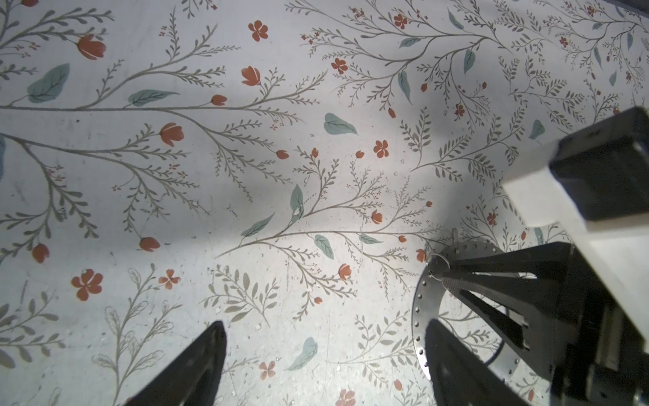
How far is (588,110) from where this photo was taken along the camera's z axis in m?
0.309

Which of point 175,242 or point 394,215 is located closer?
point 175,242

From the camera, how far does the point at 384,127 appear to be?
8.56 inches

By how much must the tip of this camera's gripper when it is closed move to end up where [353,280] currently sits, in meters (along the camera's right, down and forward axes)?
(0.025, 0.011, 0.099)

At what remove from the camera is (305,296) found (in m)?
0.181

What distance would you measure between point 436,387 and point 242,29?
9.86 inches

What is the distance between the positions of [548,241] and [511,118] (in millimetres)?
139

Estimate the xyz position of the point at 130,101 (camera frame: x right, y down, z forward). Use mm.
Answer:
(-138, -67, 161)

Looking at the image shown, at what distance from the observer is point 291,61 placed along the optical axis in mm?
198

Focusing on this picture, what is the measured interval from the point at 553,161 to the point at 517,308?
0.304 ft

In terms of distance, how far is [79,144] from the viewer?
0.151m

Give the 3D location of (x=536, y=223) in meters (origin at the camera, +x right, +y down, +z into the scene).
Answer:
(0.101, 0.009, 0.109)

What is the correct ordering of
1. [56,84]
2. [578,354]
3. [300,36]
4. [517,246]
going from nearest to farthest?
[578,354]
[56,84]
[300,36]
[517,246]

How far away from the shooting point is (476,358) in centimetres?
7.2

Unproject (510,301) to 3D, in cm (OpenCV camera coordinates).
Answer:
(11.7, 5.8, 14.3)

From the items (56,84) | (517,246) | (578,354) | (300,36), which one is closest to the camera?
(578,354)

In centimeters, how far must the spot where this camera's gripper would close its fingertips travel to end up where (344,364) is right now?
11.6

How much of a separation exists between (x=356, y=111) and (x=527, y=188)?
14.4cm

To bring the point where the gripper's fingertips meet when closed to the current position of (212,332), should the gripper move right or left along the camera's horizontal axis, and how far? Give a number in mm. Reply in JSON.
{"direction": "left", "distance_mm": 41}

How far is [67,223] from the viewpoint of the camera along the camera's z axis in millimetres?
145

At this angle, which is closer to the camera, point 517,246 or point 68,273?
point 68,273

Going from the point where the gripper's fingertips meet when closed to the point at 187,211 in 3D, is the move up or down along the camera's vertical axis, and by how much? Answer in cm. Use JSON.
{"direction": "up", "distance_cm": 4.5}

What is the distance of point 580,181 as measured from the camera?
90 millimetres

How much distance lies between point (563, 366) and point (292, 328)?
0.168 m

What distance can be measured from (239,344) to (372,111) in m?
0.213

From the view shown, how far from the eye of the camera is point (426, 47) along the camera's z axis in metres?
0.242

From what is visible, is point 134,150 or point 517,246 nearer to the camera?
point 134,150
